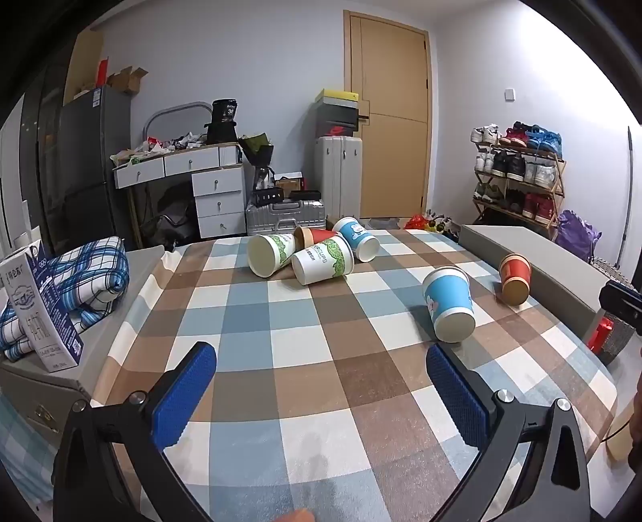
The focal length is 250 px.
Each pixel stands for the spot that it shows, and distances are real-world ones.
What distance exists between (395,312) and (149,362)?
330 mm

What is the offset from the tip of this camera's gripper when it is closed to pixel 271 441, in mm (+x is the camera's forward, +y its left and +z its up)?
(40, 41, -105)

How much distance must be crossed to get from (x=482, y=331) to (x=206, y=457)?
1.174 feet

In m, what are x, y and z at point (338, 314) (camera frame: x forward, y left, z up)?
(0.334, -0.024, -0.054)

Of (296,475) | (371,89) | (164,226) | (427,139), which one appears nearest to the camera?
(296,475)

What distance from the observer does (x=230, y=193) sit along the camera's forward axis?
1.515 metres

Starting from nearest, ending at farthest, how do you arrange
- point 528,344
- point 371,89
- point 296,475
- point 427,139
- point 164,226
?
point 296,475, point 528,344, point 164,226, point 371,89, point 427,139

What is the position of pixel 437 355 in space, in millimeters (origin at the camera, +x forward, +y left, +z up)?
(98, -52, -36)

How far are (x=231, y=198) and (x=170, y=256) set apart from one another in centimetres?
121.5

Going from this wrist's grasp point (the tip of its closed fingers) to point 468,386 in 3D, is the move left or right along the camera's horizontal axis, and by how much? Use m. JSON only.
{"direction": "right", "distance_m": 0.054}

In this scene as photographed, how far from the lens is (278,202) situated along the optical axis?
1.415m

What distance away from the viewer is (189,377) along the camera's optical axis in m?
0.084

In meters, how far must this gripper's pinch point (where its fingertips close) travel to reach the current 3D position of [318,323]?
0.187

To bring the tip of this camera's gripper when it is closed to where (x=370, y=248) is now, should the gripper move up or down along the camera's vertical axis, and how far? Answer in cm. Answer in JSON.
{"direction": "up", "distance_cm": 8.4}

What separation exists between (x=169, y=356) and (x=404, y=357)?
27.5 cm

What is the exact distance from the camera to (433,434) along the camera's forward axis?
0.169 m

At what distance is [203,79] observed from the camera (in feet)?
4.531

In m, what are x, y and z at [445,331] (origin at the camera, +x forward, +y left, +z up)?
(0.263, -0.149, -0.068)

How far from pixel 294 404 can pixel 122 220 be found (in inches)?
77.92

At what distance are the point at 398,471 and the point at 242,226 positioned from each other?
168.8 cm

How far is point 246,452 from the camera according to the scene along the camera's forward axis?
0.519ft

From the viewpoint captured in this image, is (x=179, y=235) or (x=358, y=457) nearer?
(x=358, y=457)

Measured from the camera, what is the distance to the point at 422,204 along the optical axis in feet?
7.795

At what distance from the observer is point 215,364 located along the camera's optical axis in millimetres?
110

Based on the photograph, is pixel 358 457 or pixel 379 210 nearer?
pixel 358 457

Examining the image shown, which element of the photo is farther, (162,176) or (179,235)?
(179,235)

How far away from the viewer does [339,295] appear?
0.373 metres
